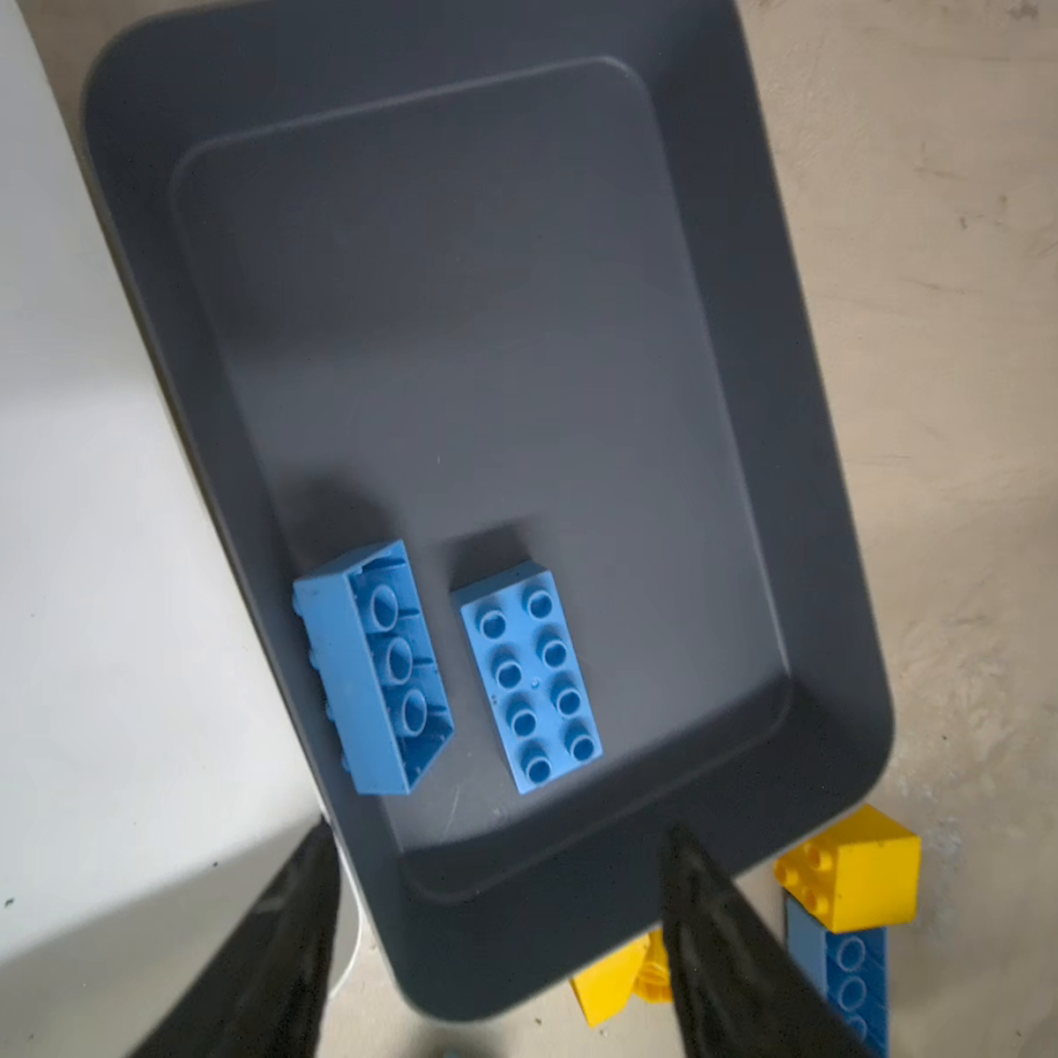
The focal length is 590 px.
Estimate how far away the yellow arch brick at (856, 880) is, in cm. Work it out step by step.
Actual size ≈ 5.0 cm
Edge pixels: (808, 910), (920, 843)
Size in the image = √((920 - 808)² + (910 - 843)²) = 131 px
Depth = focal length · actual size / size in the image = 590 · 5.0 / 131 = 22.5 cm
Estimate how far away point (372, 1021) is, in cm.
21.0
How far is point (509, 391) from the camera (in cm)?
20.5
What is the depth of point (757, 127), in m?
0.180
